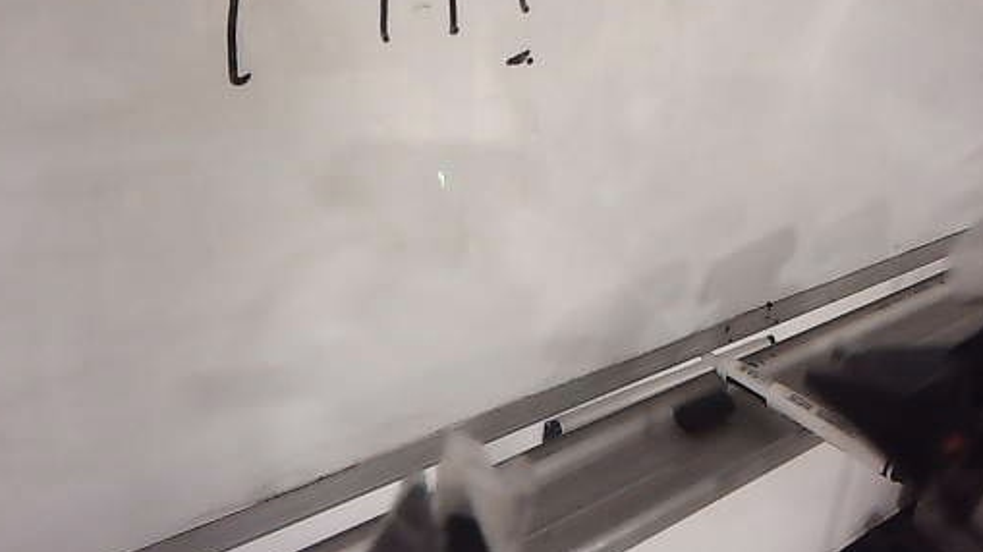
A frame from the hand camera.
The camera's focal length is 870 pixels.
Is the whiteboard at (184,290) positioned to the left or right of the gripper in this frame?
Left
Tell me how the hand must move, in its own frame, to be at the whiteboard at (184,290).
Left 0.109 m, down 0.109 m, forward 0.182 m
